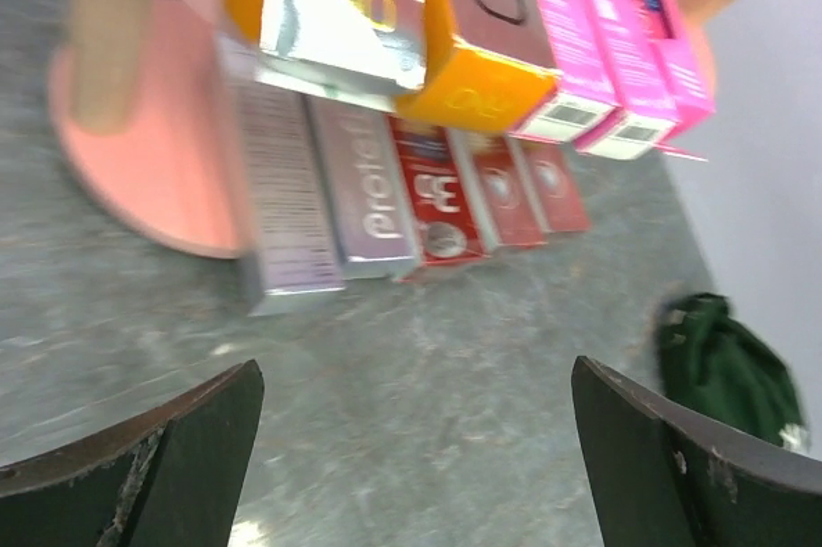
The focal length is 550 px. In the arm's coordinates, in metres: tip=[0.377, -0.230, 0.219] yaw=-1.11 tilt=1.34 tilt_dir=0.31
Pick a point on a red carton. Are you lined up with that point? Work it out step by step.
Red carton: at (449, 234)
Spot straight below the gripper: (228, 465)
Gap right in the image ≈ 0.106 m
Gap up in the image ≈ 0.149 m
Image right, in the arm's axes = (cos(yaw), sin(yaw)) = (cos(-1.11), sin(-1.11)) = (0.445, -0.896)
Image up, in the arm's axes = (-sin(yaw), cos(yaw)) = (0.896, 0.445)
Move = gap right × image right + gap up × image up = 0.106 × (0.445, -0.896) + 0.149 × (0.896, 0.445) = (0.181, -0.029) m
New position = tip + move = (0.377, -0.230) + (0.181, -0.029) = (0.558, -0.259) m
Length of the move = √(0.181² + (-0.029)²) = 0.183 m
Lined up (within 0.02 m)? 0.183 ≥ 0.02, so no
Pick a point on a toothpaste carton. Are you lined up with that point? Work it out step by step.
Toothpaste carton: at (646, 117)
Spot straight below the gripper: (228, 465)
Gap right in the image ≈ 0.101 m
Gap up in the image ≈ 0.124 m
Image right, in the arm's axes = (cos(yaw), sin(yaw)) = (cos(-1.11), sin(-1.11)) = (0.445, -0.896)
Image up, in the arm's axes = (-sin(yaw), cos(yaw)) = (0.896, 0.445)
Move = gap right × image right + gap up × image up = 0.101 × (0.445, -0.896) + 0.124 × (0.896, 0.445) = (0.156, -0.035) m
New position = tip + move = (0.377, -0.230) + (0.156, -0.035) = (0.533, -0.265) m
Length of the move = √(0.156² + (-0.035)²) = 0.160 m
Lined up (within 0.02 m)? 0.160 ≥ 0.02, so no
